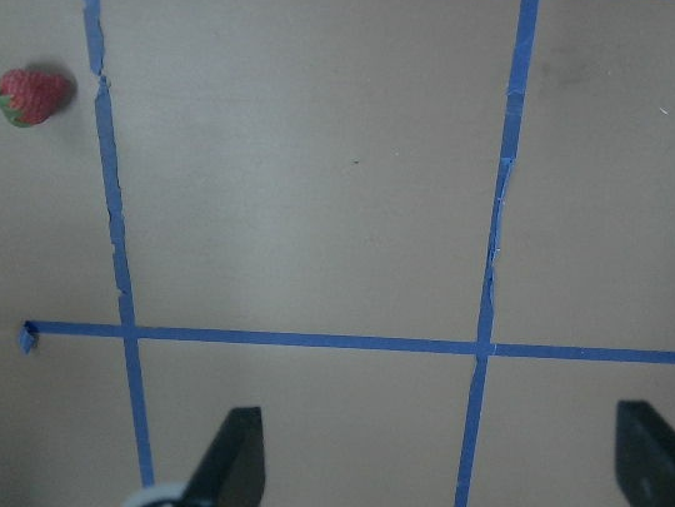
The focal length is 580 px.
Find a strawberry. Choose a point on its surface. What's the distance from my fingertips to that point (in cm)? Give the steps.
Where the fingertips would meet: pixel (436, 417), depth ≈ 16.0 cm
Strawberry: pixel (28, 97), depth ≈ 32.1 cm
Ahead = object depth − fingertip depth = 32.1 − 16.0 = 16.1 cm
Right of the fingertips ≈ -21.4 cm
Down from the fingertips ≈ -12.0 cm
Straight-line distance = √(ahead² + right² + down²) = √(16.1² + (-21.4)² + (-12.0)²) = 29.3 cm
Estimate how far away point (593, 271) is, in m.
0.381
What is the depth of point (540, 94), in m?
0.341
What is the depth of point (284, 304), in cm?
39.1
